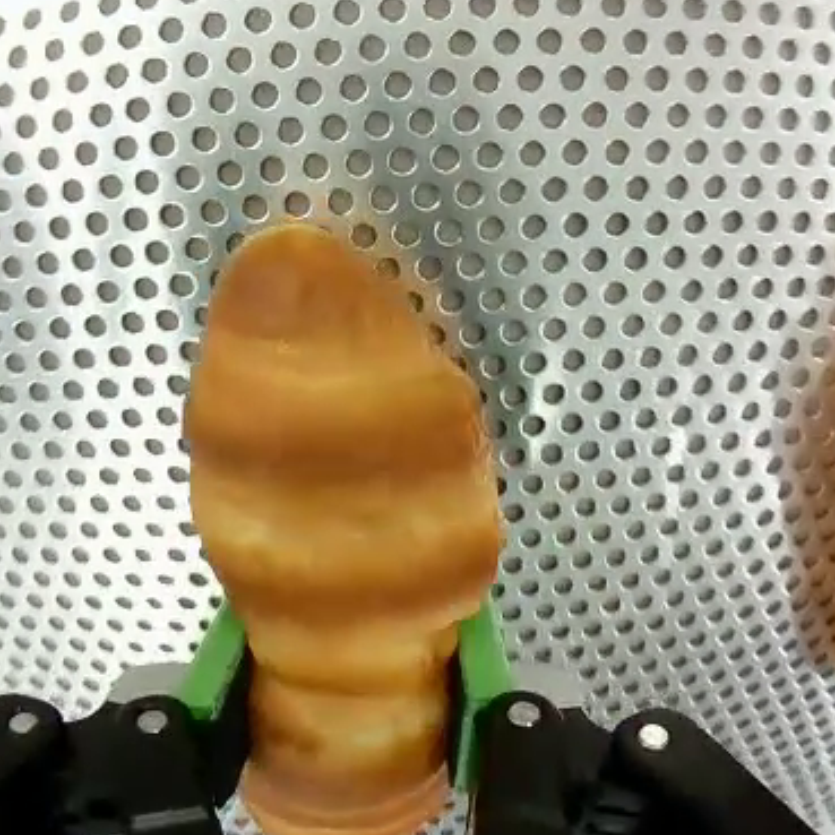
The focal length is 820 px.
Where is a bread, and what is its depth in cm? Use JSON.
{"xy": [345, 501], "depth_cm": 11.3}
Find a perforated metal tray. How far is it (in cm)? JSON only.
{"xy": [661, 100], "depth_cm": 14.1}
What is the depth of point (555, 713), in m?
0.097
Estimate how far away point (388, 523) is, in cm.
11.3
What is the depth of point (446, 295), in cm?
15.9
